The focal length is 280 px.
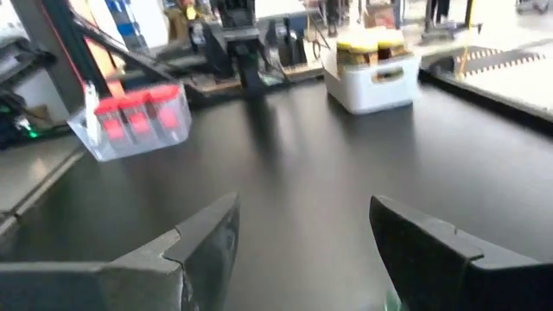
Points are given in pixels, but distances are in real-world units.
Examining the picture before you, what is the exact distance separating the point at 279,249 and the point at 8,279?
267 mm

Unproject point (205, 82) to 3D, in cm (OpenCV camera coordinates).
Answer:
(-23.8, -23.6, 88.8)

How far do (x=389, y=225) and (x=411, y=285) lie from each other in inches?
0.74

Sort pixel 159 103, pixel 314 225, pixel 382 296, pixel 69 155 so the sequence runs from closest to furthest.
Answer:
1. pixel 382 296
2. pixel 314 225
3. pixel 159 103
4. pixel 69 155

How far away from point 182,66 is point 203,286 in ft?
3.097

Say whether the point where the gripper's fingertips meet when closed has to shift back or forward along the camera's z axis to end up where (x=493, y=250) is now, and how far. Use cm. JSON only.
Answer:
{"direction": "back", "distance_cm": 4.6}

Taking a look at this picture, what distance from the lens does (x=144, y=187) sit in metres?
0.438

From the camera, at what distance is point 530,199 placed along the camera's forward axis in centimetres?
28.1

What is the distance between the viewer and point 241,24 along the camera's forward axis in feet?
1.721

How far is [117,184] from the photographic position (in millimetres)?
459

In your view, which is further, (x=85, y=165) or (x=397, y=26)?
(x=397, y=26)

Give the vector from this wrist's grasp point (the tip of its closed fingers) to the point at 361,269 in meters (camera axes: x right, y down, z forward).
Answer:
(0.063, 0.082, 0.142)

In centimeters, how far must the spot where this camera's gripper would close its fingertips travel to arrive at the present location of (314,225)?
20.7

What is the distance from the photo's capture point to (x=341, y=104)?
57.8 cm

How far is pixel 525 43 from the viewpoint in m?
2.879

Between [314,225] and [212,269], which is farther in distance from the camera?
[314,225]

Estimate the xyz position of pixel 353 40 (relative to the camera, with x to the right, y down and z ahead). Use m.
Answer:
(0.134, -0.212, 0.507)

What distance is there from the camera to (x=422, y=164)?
0.362 m

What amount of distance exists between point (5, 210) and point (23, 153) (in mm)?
285

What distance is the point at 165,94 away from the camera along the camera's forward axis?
53.5 cm

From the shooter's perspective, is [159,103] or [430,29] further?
[430,29]

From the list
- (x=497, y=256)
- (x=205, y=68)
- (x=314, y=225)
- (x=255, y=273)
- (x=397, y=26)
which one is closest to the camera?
(x=497, y=256)

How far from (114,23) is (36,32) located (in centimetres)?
152.0

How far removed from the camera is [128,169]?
1.637ft

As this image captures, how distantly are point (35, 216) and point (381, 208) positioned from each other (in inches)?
20.38

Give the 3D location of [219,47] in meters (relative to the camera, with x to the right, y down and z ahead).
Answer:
(-0.106, -0.191, 0.485)

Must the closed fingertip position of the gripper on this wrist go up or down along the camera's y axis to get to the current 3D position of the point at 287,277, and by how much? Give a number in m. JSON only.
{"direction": "down", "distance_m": 0.093}
